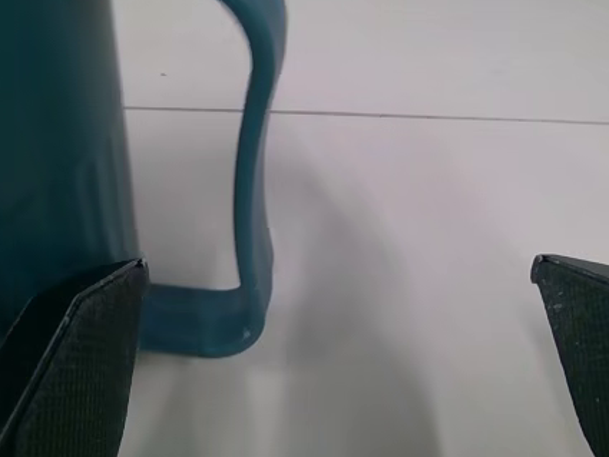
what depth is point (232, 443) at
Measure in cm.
~11.4 cm.
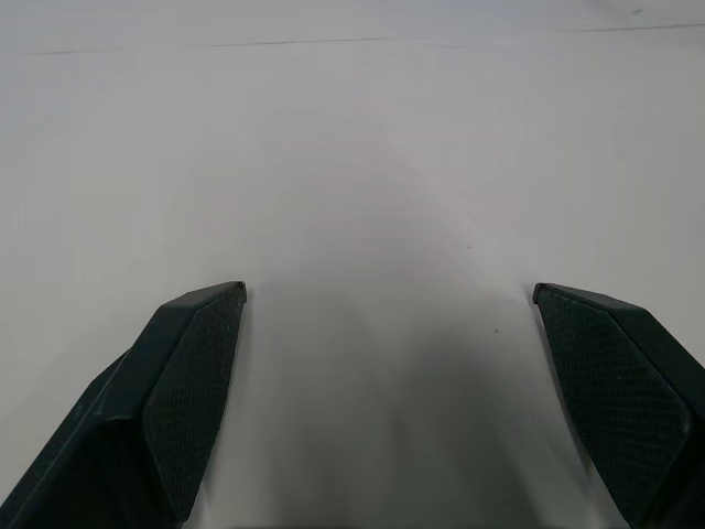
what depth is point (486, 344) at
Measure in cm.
~10.0 cm.
